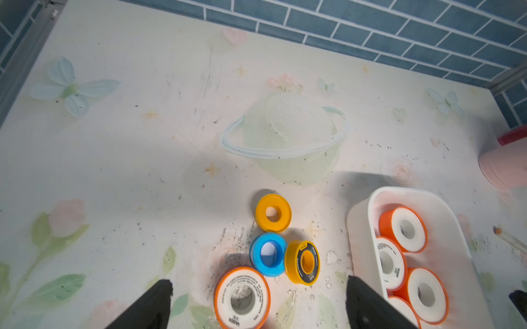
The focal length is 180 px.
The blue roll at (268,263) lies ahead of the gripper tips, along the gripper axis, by 12.1 centimetres.
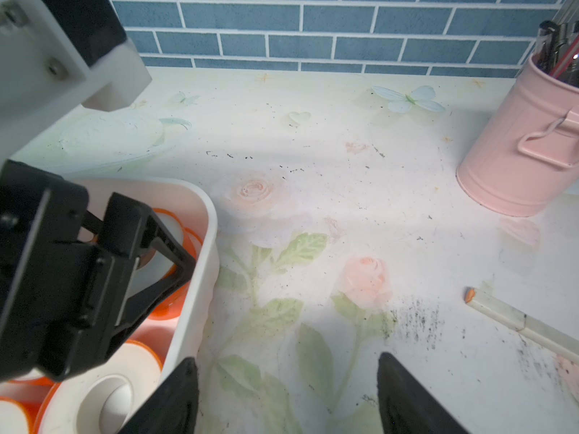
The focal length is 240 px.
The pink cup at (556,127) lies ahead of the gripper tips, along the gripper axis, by 14.7 centimetres.
